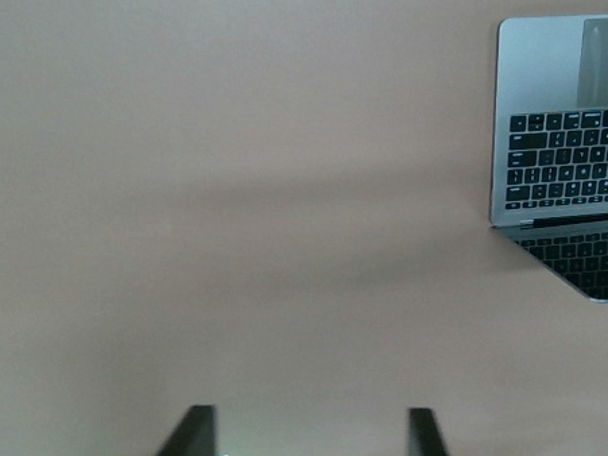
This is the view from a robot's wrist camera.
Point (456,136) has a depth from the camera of 52.2 centimeters.
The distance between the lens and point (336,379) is 60.8 centimeters.
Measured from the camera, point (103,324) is 57.3 centimeters away.
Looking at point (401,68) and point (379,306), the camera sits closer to point (401,68).
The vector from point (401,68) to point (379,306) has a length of 25.6 centimeters.
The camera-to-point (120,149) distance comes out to 51.3 centimeters.
